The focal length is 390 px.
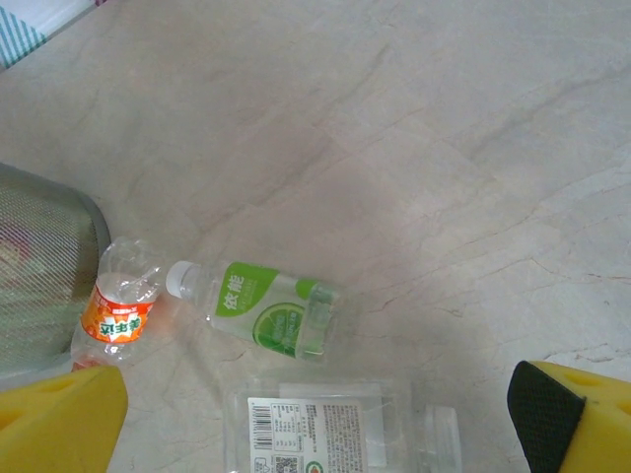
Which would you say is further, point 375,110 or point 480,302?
point 375,110

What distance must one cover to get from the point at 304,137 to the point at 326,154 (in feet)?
0.095

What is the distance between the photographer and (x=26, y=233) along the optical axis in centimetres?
33.1

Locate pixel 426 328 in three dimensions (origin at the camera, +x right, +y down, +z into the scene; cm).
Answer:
(8.7, 6.9, 29.3)

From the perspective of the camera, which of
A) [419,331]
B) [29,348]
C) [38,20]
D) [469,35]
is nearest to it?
[419,331]

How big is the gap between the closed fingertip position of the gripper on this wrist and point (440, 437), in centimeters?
19.0

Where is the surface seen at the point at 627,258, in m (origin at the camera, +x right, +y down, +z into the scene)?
(0.210, 0.014, 0.255)

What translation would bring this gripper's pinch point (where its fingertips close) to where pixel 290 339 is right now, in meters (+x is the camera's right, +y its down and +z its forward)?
(-0.016, 0.036, 0.178)

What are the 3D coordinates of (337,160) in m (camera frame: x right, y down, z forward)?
(0.024, -0.068, 0.340)

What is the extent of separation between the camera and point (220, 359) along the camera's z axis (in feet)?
1.154

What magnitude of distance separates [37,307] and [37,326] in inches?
0.82

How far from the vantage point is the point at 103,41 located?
0.480 metres

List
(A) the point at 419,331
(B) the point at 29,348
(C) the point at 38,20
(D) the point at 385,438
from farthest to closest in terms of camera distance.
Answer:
(C) the point at 38,20, (B) the point at 29,348, (A) the point at 419,331, (D) the point at 385,438

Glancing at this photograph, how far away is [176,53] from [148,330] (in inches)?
11.90

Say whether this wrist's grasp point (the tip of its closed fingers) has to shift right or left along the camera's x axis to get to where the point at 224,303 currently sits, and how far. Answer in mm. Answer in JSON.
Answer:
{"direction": "left", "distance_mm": 67}

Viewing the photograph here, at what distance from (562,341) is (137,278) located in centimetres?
33.5

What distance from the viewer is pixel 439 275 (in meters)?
0.295

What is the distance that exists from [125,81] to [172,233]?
20.4cm

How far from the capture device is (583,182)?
0.270 metres

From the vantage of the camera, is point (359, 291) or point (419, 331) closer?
point (419, 331)

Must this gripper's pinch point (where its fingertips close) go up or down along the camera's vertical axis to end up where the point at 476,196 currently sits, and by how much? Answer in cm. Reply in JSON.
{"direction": "up", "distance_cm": 6.6}

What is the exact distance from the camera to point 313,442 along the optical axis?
0.260 m

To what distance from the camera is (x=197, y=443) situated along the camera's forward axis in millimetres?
346

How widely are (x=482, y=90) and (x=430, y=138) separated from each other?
5.4 centimetres

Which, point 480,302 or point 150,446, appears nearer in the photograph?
point 480,302

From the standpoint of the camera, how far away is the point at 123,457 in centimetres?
37.3

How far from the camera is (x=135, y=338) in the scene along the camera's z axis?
366 millimetres
